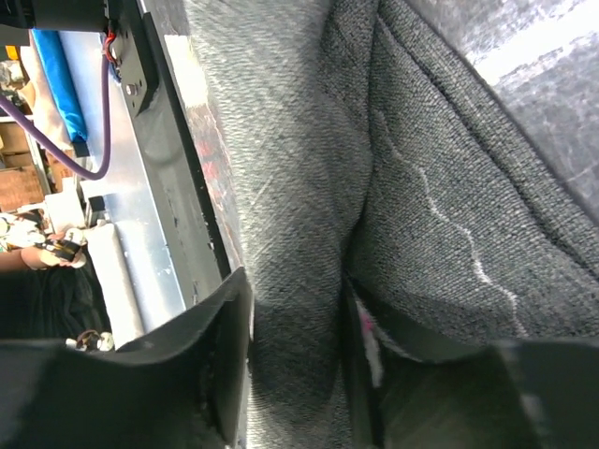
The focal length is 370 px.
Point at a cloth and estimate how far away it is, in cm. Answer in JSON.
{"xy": [381, 167], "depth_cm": 12.1}
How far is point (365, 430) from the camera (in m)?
0.083
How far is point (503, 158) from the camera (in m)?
0.088
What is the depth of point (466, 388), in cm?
4.1
